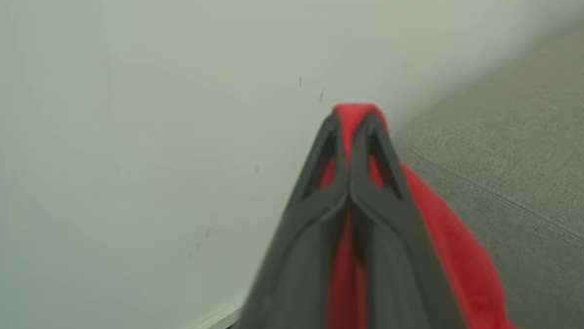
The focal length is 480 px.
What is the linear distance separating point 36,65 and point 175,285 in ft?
1.12

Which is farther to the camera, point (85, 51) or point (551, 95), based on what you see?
point (551, 95)

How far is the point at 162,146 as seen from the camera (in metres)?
0.60

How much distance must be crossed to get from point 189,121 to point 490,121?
1.281ft

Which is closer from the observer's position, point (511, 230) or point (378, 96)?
point (511, 230)

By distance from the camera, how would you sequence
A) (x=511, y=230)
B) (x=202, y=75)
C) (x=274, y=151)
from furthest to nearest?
1. (x=274, y=151)
2. (x=202, y=75)
3. (x=511, y=230)

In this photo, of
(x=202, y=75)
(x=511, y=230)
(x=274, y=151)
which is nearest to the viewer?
(x=511, y=230)

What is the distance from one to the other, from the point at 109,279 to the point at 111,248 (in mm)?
41

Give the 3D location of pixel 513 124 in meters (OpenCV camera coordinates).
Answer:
(0.288, -0.050, 0.585)

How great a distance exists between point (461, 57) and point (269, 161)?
44.3 cm

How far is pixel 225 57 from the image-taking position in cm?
60.1

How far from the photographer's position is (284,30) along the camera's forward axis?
24.99 inches

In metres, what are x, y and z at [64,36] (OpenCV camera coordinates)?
(-0.230, -0.130, 0.493)

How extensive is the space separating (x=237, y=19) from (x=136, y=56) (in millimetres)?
132

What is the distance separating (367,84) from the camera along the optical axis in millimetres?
757

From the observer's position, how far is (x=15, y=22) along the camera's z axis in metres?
0.47

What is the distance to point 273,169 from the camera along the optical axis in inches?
27.96

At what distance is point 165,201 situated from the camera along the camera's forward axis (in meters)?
0.63

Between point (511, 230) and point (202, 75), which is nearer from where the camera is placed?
point (511, 230)

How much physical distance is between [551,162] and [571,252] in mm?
111

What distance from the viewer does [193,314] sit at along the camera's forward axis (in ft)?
2.37

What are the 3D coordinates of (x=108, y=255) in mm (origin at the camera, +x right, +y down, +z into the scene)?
(-219, 109, 613)

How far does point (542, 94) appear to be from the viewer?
2.101ft
